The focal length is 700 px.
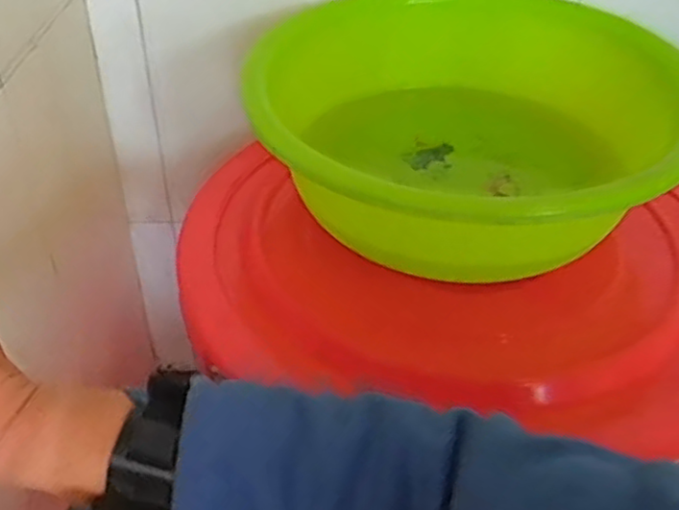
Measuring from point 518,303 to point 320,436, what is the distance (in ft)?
0.984

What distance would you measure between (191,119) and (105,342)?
37.4 cm

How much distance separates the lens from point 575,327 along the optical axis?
567 millimetres

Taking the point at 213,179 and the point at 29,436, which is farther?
the point at 213,179

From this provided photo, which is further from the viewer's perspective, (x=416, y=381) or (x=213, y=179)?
(x=213, y=179)

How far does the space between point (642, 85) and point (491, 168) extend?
0.509 ft

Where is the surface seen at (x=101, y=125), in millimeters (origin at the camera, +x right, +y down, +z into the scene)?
(-317, -172, 908)

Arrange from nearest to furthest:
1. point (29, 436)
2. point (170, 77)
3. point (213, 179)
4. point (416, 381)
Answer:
point (29, 436) → point (416, 381) → point (213, 179) → point (170, 77)

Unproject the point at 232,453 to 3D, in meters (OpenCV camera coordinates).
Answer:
(-0.049, 0.092, 0.325)

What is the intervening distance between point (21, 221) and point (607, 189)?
2.506 ft

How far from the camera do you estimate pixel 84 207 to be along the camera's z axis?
38.06 inches

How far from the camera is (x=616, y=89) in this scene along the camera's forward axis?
684mm

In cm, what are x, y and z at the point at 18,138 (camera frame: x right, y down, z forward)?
(-42.5, -15.4, 89.9)

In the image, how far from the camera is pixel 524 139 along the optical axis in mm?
734

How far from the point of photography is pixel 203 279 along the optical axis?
0.588 metres

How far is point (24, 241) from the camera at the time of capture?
0.947m

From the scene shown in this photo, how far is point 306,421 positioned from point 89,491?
0.347 feet

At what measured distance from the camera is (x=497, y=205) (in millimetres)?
480

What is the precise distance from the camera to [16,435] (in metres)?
0.321

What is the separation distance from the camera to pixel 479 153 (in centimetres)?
74.9

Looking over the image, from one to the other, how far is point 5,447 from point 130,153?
0.609 meters

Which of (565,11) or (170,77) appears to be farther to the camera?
(170,77)

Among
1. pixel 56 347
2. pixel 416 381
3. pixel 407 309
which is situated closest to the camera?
pixel 416 381
